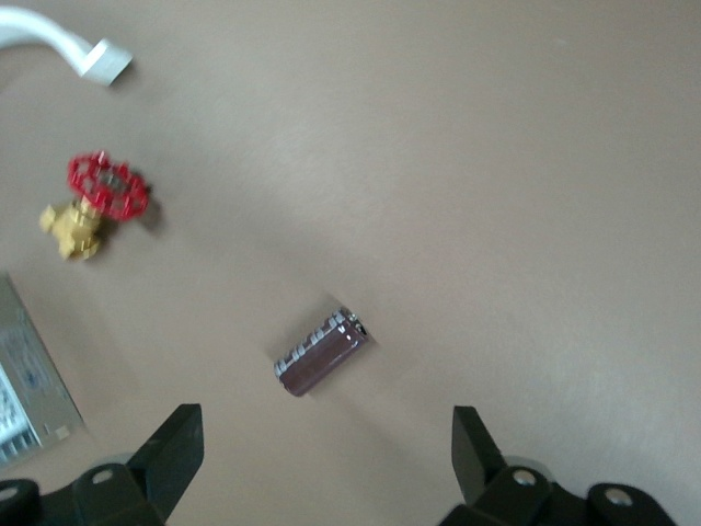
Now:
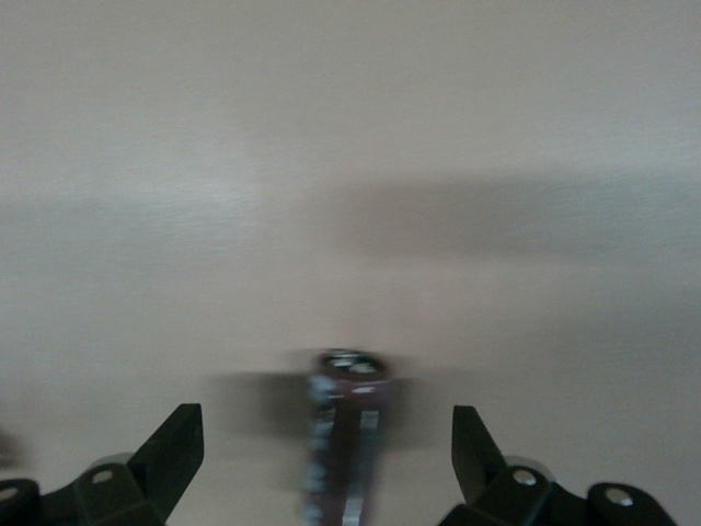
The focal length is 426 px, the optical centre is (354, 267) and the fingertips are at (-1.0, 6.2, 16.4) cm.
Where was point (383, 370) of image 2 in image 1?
[365, 335]
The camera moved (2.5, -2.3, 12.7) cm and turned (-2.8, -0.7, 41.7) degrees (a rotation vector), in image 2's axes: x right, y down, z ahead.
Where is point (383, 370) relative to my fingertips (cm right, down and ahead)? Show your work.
In image 1: (365, 335)
Lens distortion: small
With the camera's turn undone = (365, 335) rotated by (2.8, 0.7, -41.7) degrees = (405, 289)
Parallax in y = 289 - 370 = -81 px
Pixels from centre = 289 - 267 = 22 px
Depth = (focal length * move down - pixels from centre * move ahead) / parallax = (426 * (-2.3) - 22 * 12.7) / (-81) = (-979.8 - 279.4) / (-81) = -1259.2 / (-81) = 15.5 cm
Right of the camera = (x - centre x) * depth / focal length = (383 - 354) * 15.5 / 426 = 1.1 cm
Down from the camera = (y - centre y) * depth / focal length = (370 - 267) * 15.5 / 426 = 3.7 cm
From the fingertips = (right, down, depth) - fingertips = (1.1, 3.7, 15.5) - (-1.0, 6.2, 16.4) = (2.1, -2.5, -0.9) cm
Would closing now pinch that exact spot? no
